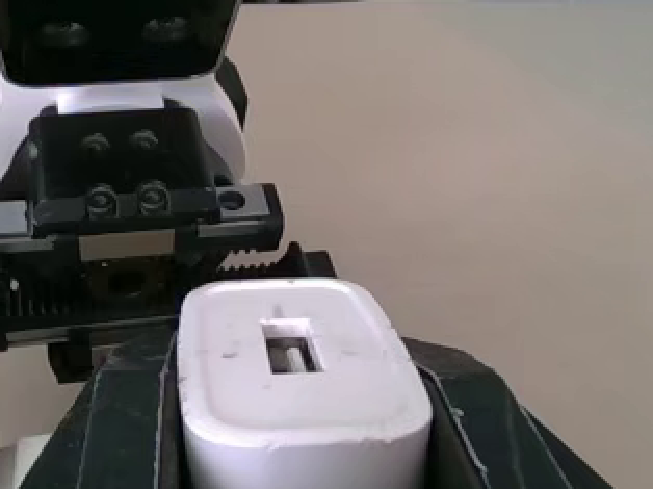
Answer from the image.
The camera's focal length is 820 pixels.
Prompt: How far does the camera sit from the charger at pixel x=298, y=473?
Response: That's 6.8 cm.

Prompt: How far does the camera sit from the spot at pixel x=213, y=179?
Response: That's 16.2 cm.

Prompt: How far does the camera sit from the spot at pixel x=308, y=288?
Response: That's 9.4 cm.

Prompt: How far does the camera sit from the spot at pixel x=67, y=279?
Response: That's 16.0 cm.

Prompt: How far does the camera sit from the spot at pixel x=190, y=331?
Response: That's 8.6 cm.

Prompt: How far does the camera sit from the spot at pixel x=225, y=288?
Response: That's 9.5 cm.

